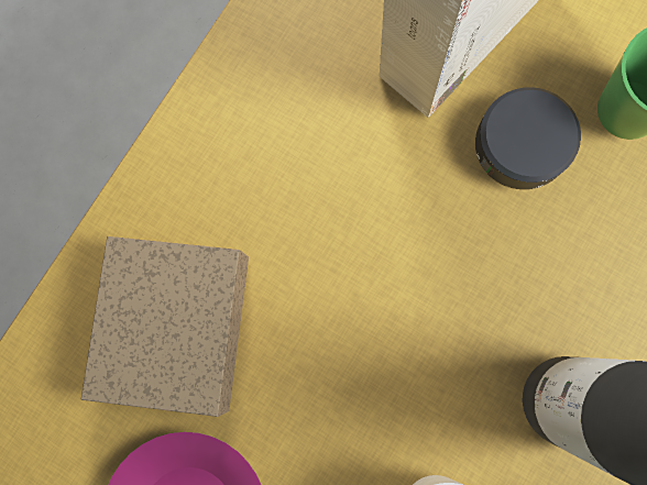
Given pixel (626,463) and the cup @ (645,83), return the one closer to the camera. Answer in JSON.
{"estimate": "pixel (626,463)"}
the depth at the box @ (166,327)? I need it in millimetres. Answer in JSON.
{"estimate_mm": 531}
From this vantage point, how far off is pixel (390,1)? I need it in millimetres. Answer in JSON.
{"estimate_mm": 464}
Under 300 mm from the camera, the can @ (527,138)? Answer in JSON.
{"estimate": false}
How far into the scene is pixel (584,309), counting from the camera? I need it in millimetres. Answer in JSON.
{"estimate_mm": 559}
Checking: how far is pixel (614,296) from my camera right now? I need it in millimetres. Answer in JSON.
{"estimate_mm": 559}
